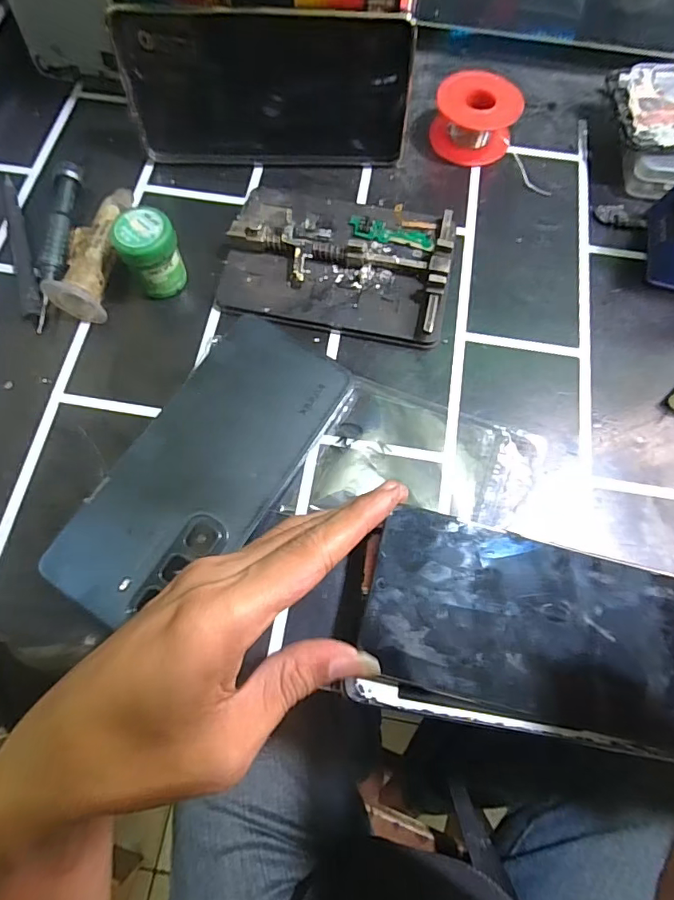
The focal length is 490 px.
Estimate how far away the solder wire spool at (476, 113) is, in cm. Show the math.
Edge pixels: (476, 69), (476, 167)
Actual span parallel to the image plane ≈ 6.4 cm
Span in pixels = 167 - 69 = 98 px
Depth = focal length * actual span / span in pixels = 490 * 6.4 / 98 = 32.0 cm
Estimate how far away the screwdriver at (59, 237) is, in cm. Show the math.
Edge pixels: (69, 163), (39, 333)
Actual span parallel to the image plane ≈ 10.1 cm
Span in pixels = sqrt((69 - 39)^2 + (333 - 163)^2) = 173 px
Depth = focal length * actual span / span in pixels = 490 * 10.1 / 173 = 28.6 cm
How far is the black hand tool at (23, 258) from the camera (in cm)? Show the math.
Edge pixels: (7, 175), (36, 322)
Actual span parallel to the image plane ≈ 8.9 cm
Span in pixels = sqrt((36 - 7)^2 + (322 - 175)^2) = 150 px
Depth = focal length * actual span / span in pixels = 490 * 8.9 / 150 = 29.1 cm
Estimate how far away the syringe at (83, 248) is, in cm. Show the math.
Edge pixels: (118, 189), (88, 324)
Actual span parallel to the image plane ≈ 7.9 cm
Span in pixels = sqrt((118 - 88)^2 + (324 - 189)^2) = 138 px
Depth = focal length * actual span / span in pixels = 490 * 7.9 / 138 = 28.1 cm
